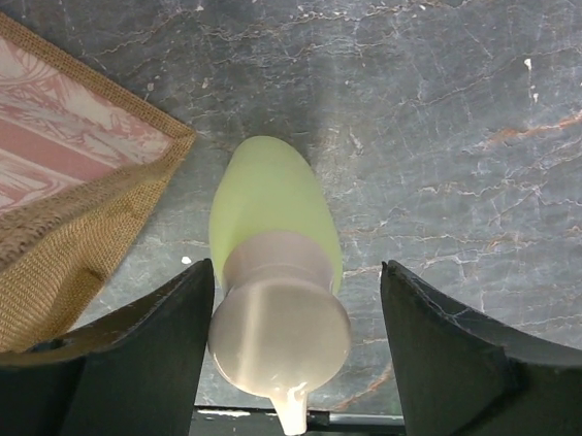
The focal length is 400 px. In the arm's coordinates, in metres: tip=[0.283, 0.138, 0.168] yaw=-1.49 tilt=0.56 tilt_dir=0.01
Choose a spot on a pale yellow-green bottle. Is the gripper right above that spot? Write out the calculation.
Pale yellow-green bottle: pixel (279, 331)
Spot straight below the gripper: (296, 274)
Error right in the image ~ -0.007 m
Error up in the image ~ -0.008 m
Image right, in the arm's axes = (cos(yaw), sin(yaw)) = (cos(-1.49), sin(-1.49)) = (0.081, -0.997)
Image up, in the arm's axes = (-sin(yaw), cos(yaw)) = (0.997, 0.081)
Move = error right * image right + error up * image up = -0.007 * (0.081, -0.997) + (-0.008) * (0.997, 0.081) = (-0.009, 0.006) m
Goal = tip + move = (0.283, 0.138) + (-0.009, 0.006) = (0.274, 0.144) m
Length of the move = sqrt((-0.009)**2 + 0.006**2) = 0.011 m
Lined up (within 0.02 m)? 0.011 < 0.02, so yes
